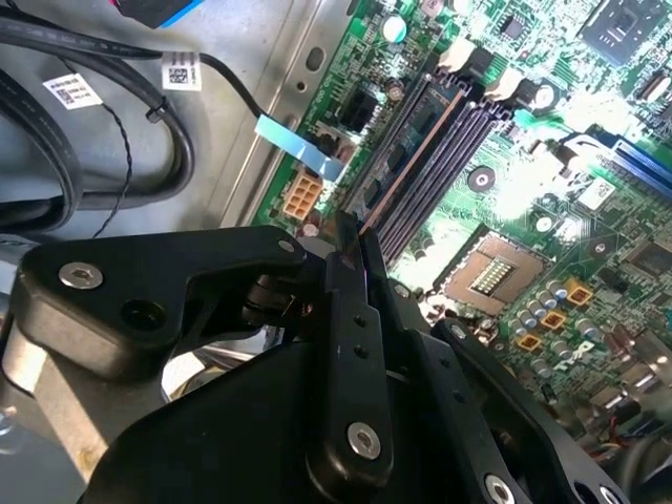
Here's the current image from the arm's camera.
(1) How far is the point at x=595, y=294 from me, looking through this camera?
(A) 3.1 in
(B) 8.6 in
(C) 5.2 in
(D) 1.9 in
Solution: B
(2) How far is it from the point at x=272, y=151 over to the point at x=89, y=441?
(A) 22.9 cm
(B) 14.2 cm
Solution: B
